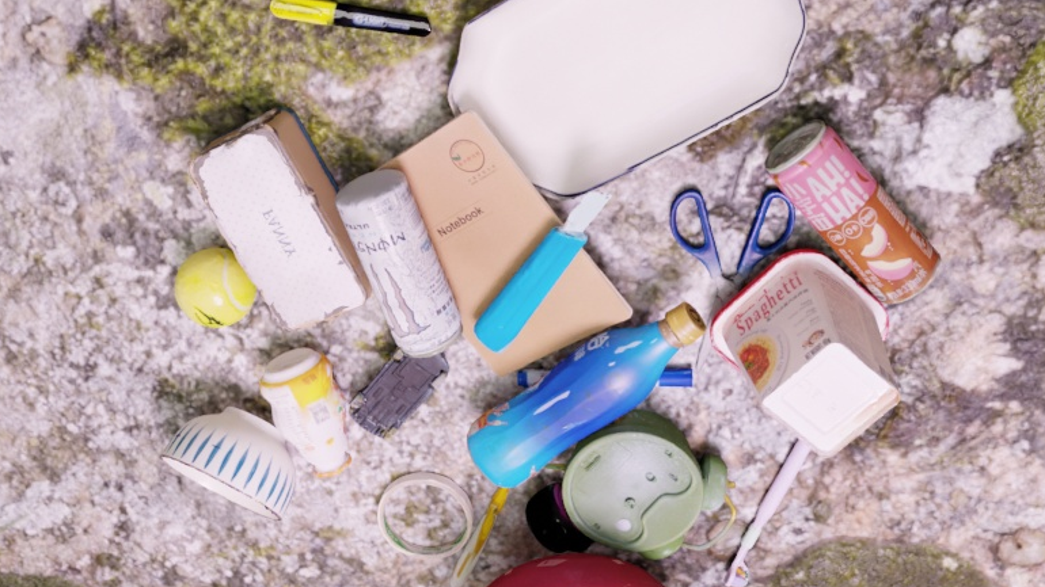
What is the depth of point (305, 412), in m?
1.02
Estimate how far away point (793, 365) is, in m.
0.89
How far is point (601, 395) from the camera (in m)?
0.96
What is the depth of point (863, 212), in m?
0.91
